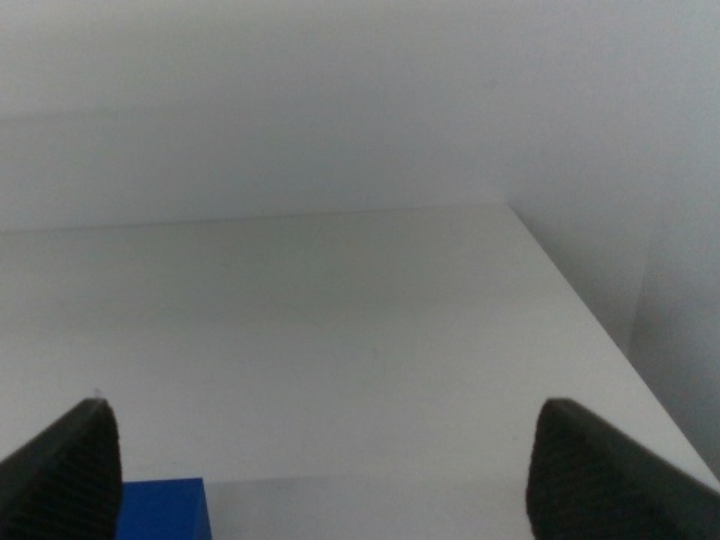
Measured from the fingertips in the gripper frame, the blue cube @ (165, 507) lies fifty-five millimetres left, one hundred twelve millimetres down and one hundred twenty-four millimetres forward.
